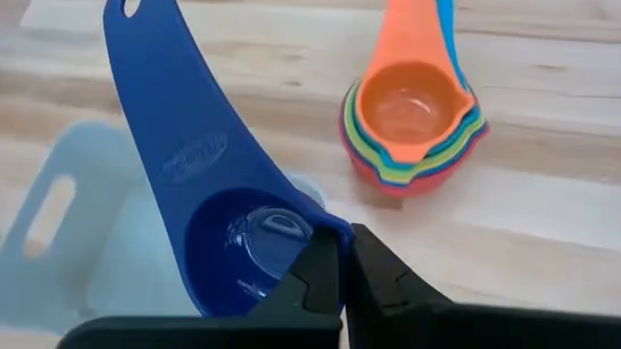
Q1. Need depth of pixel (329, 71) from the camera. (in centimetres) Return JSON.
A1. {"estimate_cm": 32.2}

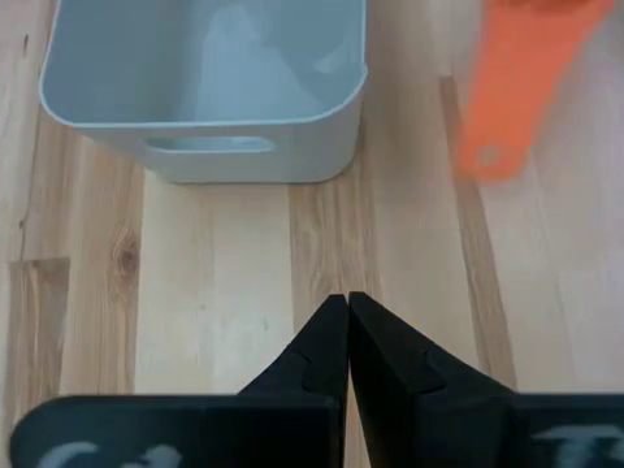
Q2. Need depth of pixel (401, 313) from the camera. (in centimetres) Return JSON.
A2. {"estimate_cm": 21.4}

